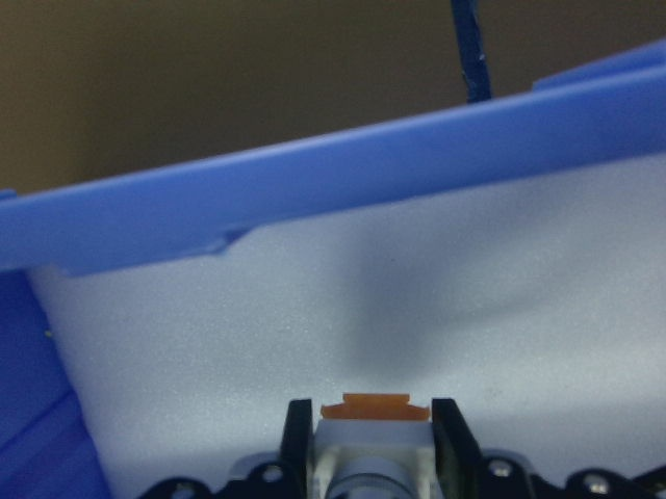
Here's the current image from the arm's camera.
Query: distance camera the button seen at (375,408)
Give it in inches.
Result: About 6.3 inches
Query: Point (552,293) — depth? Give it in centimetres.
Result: About 20.5 centimetres
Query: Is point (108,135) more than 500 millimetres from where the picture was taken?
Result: No
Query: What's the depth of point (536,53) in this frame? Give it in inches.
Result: About 7.5 inches
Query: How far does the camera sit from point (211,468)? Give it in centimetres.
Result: About 24.3 centimetres
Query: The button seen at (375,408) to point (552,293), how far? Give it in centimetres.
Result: About 9.7 centimetres
